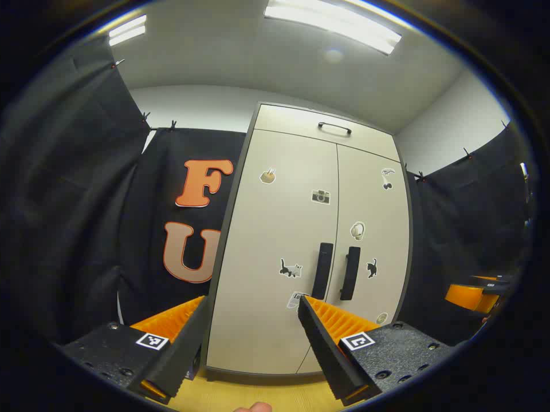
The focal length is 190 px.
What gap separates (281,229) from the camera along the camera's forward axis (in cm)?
40.5

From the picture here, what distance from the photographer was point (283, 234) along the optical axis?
40.3cm

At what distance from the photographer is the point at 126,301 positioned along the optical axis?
1.853 ft

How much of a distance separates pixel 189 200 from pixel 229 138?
47.8cm

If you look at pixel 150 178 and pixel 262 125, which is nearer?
pixel 262 125

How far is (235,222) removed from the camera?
39.6cm

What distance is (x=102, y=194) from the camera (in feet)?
1.682

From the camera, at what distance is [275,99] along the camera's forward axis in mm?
1883

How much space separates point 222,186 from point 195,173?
175mm

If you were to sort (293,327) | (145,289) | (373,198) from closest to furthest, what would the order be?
(293,327) → (373,198) → (145,289)

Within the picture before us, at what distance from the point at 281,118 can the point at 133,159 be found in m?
0.794

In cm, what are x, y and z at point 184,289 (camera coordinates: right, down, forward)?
(-42.3, 45.7, 70.9)

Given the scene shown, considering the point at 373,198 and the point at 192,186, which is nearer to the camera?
the point at 373,198

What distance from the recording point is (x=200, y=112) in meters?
1.643

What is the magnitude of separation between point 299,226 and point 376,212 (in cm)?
22.7

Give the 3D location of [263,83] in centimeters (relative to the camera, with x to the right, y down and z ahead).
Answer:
(-9.2, -177.9, 185.3)

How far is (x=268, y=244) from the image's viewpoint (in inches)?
15.41

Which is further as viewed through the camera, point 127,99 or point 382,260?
point 127,99

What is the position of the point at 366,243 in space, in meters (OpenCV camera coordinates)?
(0.234, 0.105, 0.416)

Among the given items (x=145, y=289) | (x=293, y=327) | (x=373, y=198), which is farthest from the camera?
(x=145, y=289)

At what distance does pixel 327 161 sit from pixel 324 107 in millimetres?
2076

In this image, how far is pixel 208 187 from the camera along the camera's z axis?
86.4 cm

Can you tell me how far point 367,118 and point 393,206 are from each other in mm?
2326
